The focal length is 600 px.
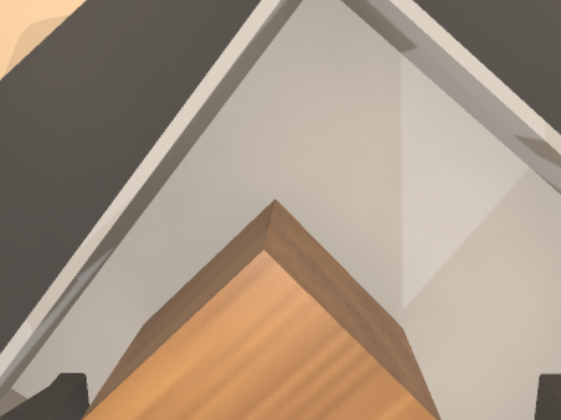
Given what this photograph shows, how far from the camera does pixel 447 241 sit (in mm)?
167

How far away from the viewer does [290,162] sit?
0.164m

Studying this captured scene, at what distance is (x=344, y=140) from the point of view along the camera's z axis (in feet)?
0.533

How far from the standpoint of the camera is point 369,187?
16.5 cm

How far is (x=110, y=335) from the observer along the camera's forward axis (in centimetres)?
17.6

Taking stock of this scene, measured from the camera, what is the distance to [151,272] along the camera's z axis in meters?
0.172

